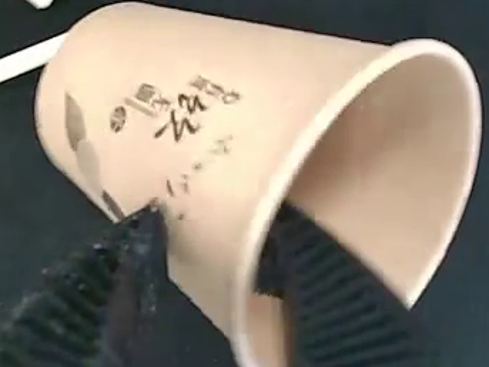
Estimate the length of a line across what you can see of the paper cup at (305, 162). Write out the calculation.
Physical size ≈ 9.5 cm
Opposite edges: (167, 9), (421, 291)
Apparent size = sqrt((421 - 167)^2 + (291 - 9)^2) = 380 px
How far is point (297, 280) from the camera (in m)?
0.11
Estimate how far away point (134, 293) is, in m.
0.11
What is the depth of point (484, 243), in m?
0.25
